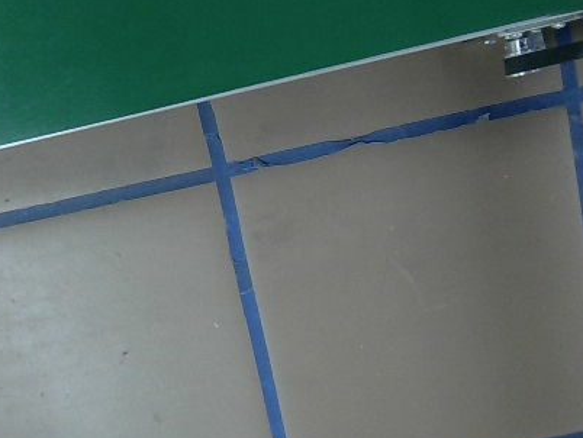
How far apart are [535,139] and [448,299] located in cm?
12.1

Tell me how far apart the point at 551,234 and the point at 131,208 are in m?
0.28

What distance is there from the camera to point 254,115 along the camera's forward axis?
17.40 inches

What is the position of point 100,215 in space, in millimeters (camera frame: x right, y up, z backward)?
(-129, 2, -445)

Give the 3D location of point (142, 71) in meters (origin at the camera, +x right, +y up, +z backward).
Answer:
(-0.082, 0.081, -0.364)

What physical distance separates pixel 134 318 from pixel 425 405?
213 millimetres

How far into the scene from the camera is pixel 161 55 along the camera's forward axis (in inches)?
14.31

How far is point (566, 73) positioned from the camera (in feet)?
1.48

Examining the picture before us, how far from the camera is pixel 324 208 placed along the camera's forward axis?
454mm

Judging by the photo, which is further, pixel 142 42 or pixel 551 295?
pixel 551 295

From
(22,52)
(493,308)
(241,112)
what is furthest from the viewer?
(493,308)

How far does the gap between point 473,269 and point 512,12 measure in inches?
6.86

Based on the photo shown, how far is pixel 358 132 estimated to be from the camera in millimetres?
448

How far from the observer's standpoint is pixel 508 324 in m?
0.47

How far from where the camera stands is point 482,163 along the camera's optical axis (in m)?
0.46

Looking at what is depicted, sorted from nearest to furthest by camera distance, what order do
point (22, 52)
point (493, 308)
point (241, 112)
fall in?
point (22, 52)
point (241, 112)
point (493, 308)

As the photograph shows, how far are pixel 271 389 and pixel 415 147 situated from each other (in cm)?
19.4

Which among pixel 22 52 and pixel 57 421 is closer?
pixel 22 52

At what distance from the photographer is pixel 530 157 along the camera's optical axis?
457 mm

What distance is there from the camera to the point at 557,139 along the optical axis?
0.46m

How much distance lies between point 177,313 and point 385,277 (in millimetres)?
144

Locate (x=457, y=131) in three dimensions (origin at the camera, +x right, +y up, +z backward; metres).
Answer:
(0.109, 0.058, -0.452)

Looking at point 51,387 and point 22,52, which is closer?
point 22,52
